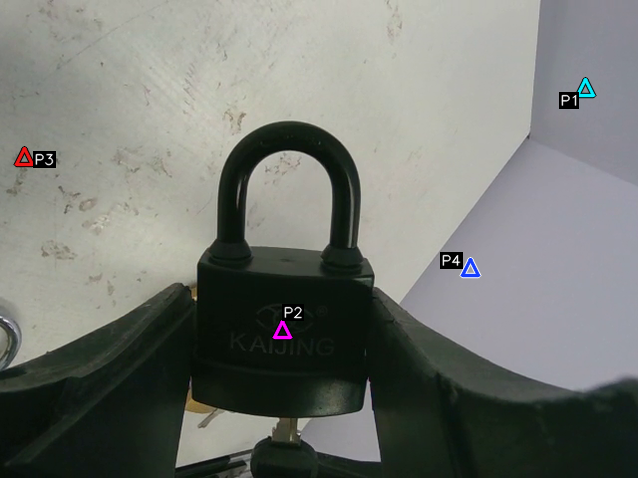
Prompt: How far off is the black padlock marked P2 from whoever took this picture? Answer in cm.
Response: 12.4 cm

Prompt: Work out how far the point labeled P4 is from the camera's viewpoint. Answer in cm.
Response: 82.4 cm

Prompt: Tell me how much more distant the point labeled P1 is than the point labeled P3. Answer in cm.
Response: 44.0 cm

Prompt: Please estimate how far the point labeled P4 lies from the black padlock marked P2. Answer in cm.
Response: 75.9 cm

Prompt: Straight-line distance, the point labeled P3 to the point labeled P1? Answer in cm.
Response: 70.3 cm

